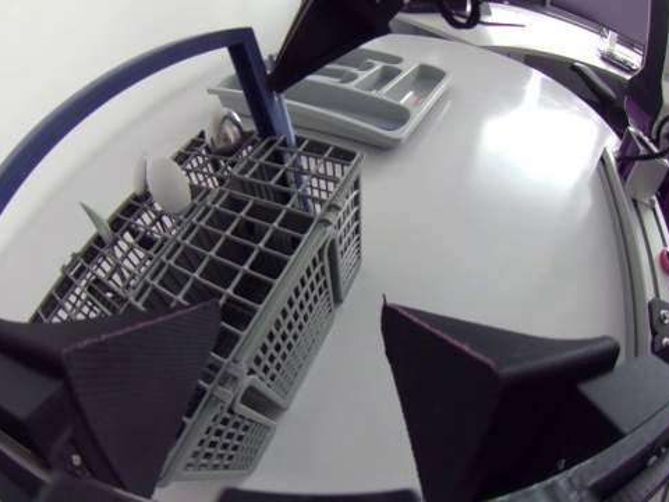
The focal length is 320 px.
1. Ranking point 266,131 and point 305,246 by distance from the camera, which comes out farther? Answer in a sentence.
Point 266,131, it's more distant.
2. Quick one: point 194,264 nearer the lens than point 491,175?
Yes
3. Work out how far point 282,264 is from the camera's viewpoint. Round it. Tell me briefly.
Somewhere near 15 cm.
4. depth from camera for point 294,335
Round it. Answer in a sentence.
It's roughly 18 cm from the lens.
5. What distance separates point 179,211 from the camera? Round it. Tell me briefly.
Roughly 17 cm.
